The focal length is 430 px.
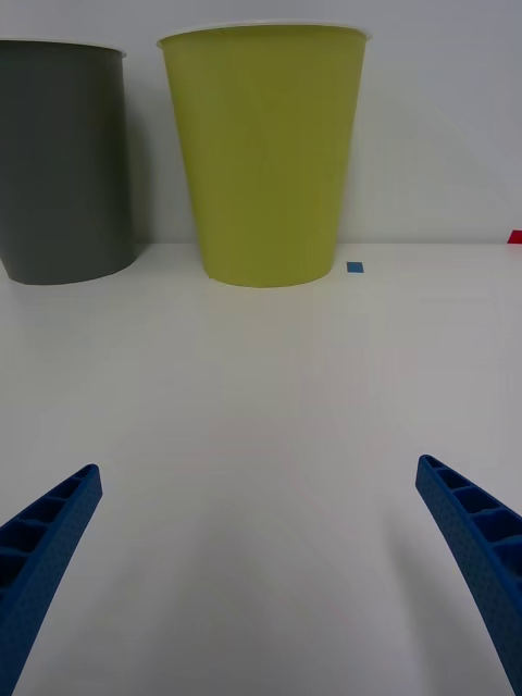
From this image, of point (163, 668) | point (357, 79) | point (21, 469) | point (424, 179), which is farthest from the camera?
point (424, 179)

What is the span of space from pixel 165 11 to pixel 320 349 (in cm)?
44.4

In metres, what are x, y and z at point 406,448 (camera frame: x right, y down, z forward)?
(0.084, 0.057, 0.243)

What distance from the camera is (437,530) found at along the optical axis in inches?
7.70

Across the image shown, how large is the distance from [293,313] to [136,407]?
0.592 ft

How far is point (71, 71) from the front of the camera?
15.75 inches

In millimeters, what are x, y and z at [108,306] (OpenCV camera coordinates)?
(-154, -43, 432)

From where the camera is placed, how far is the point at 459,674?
146 mm

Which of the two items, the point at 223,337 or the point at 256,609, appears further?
the point at 223,337

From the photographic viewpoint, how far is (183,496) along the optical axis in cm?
21.7

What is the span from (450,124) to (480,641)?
555 mm

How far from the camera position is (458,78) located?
0.498m

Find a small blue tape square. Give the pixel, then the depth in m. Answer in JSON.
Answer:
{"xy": [356, 265], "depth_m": 0.522}

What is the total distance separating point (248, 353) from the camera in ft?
1.115

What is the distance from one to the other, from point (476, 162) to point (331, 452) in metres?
0.487

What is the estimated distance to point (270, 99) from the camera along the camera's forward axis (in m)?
0.364

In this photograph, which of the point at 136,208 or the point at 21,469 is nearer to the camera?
the point at 21,469

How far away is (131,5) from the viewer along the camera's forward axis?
19.16 inches
